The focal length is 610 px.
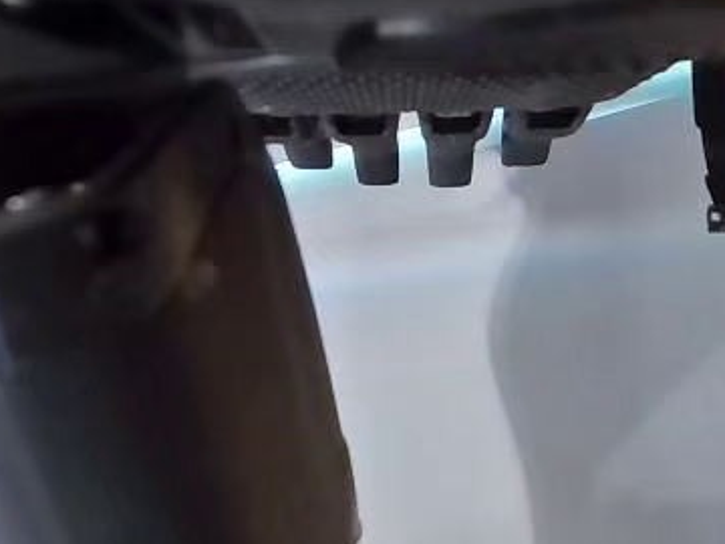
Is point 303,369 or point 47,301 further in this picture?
point 303,369

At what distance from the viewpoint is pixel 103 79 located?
7.2cm

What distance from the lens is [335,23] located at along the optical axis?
0.260 feet

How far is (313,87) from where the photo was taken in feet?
0.33

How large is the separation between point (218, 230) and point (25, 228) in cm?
1.6

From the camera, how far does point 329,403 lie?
73 millimetres

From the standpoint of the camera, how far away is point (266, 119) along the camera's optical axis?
0.13 meters

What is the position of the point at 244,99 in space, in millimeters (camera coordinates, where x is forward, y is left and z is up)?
(86, 17, 25)

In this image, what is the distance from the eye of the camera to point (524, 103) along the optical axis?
0.12m

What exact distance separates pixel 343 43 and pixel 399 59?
11 millimetres

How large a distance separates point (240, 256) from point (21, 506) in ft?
0.09

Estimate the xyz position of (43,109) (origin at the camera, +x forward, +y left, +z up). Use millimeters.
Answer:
(64, 34, 17)

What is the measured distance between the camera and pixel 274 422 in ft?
0.20

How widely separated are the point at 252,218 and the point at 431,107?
7.2cm

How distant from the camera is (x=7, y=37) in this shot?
0.07 meters

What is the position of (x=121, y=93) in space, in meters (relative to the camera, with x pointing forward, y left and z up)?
(0.069, 0.028, 0.020)

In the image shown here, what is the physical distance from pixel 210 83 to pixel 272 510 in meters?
0.05

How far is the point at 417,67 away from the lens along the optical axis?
96 mm
